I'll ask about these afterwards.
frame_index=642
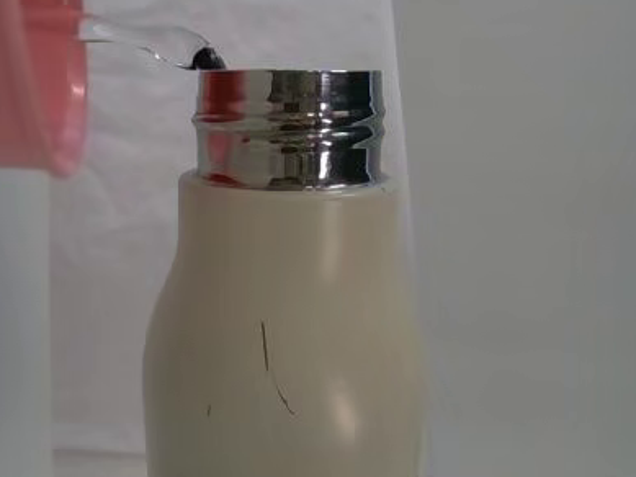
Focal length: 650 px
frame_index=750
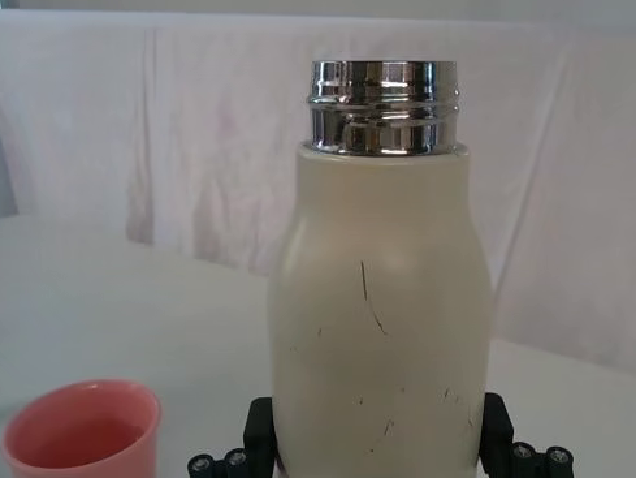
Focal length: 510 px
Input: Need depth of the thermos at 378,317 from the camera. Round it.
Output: 0.13 m.
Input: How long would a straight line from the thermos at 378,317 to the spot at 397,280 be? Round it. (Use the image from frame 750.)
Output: 0.01 m.
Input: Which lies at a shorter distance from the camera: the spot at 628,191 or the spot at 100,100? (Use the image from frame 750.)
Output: The spot at 628,191.
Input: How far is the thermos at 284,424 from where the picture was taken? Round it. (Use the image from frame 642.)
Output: 0.13 m.
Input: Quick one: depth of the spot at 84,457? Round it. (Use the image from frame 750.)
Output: 0.27 m.
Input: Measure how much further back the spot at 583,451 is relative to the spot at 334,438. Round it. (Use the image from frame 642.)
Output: 0.68 m.
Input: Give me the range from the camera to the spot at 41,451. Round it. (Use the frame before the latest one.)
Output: 0.40 m.
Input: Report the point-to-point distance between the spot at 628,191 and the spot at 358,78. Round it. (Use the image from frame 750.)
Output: 0.46 m.
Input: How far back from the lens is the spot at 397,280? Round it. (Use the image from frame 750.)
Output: 0.12 m.
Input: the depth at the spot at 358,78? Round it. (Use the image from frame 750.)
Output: 0.12 m.
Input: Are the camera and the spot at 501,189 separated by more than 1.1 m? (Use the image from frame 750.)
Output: No.
